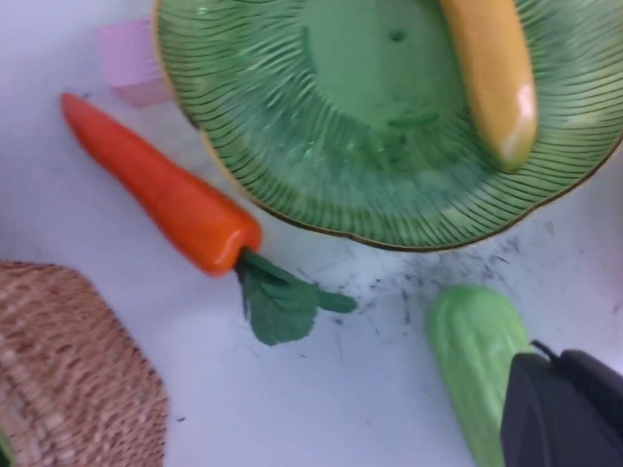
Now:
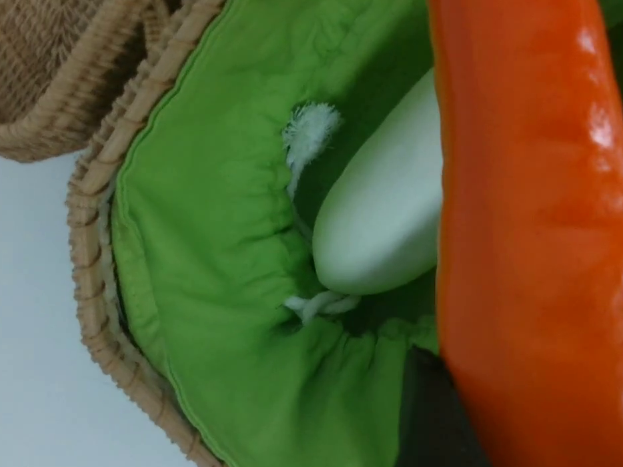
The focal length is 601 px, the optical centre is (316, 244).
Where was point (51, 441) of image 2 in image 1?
out of view
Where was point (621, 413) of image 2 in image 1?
moved
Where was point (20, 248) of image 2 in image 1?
out of view
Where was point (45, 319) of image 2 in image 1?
out of view
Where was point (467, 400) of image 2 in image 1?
on the gripper
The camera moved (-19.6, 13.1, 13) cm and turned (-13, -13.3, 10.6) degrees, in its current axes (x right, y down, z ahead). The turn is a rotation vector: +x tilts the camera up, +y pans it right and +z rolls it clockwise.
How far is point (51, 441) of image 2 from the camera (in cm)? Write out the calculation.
Match in image 1: out of view, so can't triangulate
Depth by eye ≈ 37.3 cm
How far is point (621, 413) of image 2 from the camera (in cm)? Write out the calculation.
Match in image 1: it moved, so can't triangulate
Depth by eye ≈ 8.5 cm
